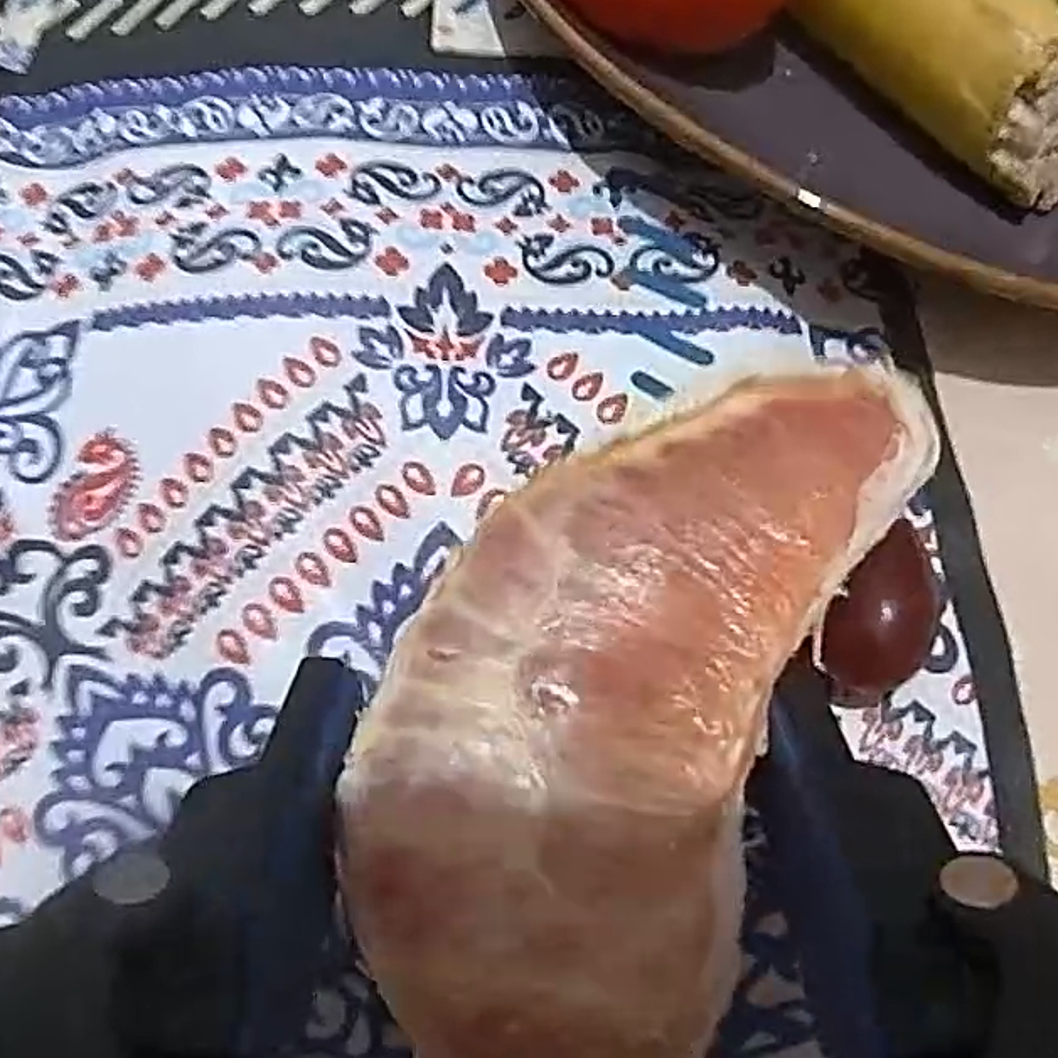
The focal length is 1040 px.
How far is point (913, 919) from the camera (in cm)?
7.4
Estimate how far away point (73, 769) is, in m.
0.12
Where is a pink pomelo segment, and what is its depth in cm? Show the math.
Pixel: (625, 733)
Endpoints: (401, 630), (754, 762)
Apparent span = √((754 - 401)² + (762 - 630)²) = 377 px
Real span ≈ 4.1 cm
Distance from the camera = focal length · real span / apparent span = 1040 · 4.1 / 377 = 11.3 cm
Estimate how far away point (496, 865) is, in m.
0.10
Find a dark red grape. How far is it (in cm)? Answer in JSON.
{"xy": [883, 619], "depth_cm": 12.9}
